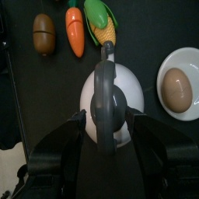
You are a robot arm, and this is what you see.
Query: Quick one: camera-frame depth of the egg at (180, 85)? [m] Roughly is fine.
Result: ~0.18 m
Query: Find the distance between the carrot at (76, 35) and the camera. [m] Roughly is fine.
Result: ~0.20 m
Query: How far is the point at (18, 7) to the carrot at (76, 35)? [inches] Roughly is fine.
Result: ~6 in
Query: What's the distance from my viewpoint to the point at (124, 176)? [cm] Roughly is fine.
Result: ~23 cm
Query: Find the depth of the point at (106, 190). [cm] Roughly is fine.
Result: ~23 cm
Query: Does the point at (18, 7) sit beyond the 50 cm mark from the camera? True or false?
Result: false
